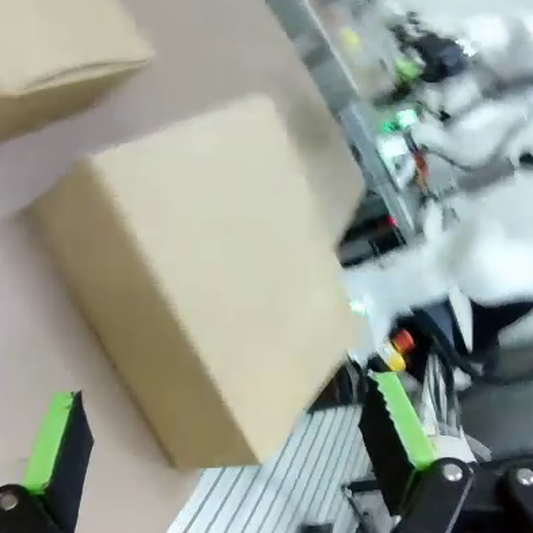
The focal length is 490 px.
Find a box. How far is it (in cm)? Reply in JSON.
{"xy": [187, 238], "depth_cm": 34.1}
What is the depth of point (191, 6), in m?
0.667
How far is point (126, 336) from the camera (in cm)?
34.9
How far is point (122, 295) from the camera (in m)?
0.334
